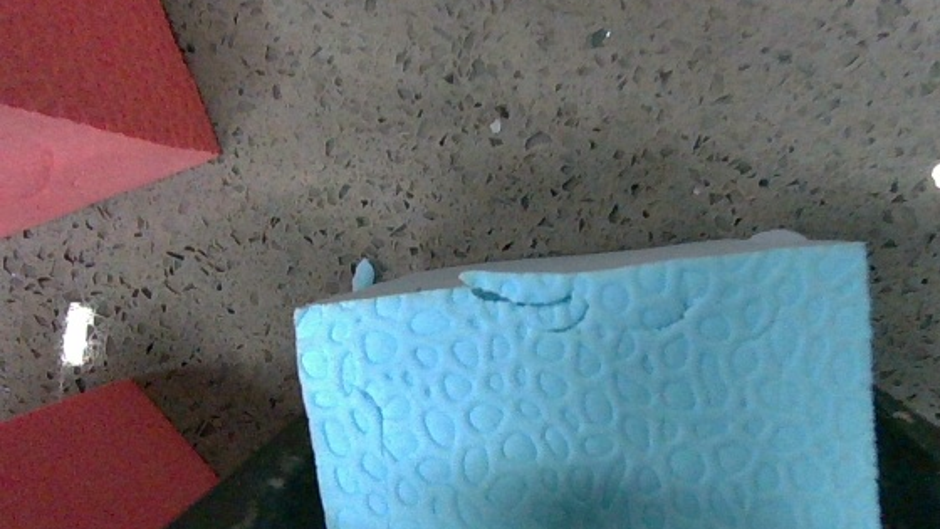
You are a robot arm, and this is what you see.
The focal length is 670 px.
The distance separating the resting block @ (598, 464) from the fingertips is 1.4 inches.
